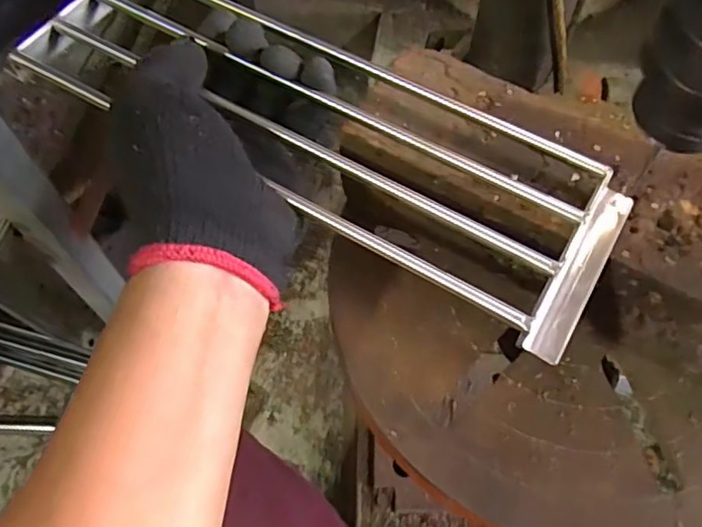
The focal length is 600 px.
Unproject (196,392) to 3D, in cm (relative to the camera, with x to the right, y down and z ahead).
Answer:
(-6.9, 5.8, 27.1)

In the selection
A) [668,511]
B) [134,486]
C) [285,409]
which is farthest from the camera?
[285,409]

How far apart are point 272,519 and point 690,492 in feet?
0.765

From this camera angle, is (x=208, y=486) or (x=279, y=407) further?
(x=279, y=407)

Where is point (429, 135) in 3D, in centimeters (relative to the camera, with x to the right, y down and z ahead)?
(4.4, -7.1, 33.0)

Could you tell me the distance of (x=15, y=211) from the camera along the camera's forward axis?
0.549 m

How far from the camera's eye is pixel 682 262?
29.4 centimetres

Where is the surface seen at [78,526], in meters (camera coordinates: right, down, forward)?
(-0.110, 0.106, 0.248)

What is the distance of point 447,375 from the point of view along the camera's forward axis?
0.353m

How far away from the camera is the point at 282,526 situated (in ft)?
1.178

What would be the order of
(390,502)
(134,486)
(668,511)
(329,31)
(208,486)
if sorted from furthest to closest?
(329,31) → (390,502) → (668,511) → (208,486) → (134,486)

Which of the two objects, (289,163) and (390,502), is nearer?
(289,163)

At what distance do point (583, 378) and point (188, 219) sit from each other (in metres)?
0.241

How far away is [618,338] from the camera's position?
357 millimetres

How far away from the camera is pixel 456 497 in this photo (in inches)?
12.60

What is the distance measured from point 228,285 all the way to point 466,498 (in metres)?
0.170

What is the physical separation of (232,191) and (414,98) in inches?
4.96

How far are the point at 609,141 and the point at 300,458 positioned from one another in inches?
26.96

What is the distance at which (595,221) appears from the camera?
11.88 inches

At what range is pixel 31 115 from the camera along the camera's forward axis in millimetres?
625

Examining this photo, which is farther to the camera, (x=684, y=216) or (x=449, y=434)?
(x=449, y=434)

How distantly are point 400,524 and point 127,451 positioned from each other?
0.555 meters

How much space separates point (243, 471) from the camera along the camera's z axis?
34.8 centimetres
